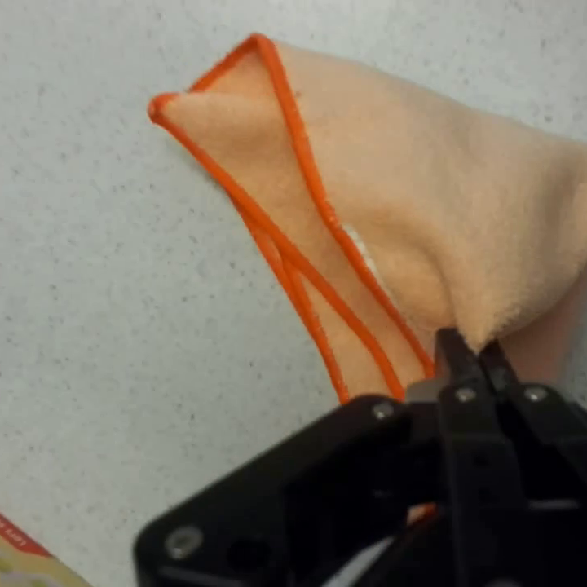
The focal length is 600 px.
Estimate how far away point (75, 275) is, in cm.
29.1
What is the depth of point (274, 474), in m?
0.101
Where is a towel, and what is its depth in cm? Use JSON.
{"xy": [425, 210], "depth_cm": 19.1}
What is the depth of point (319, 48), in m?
0.262
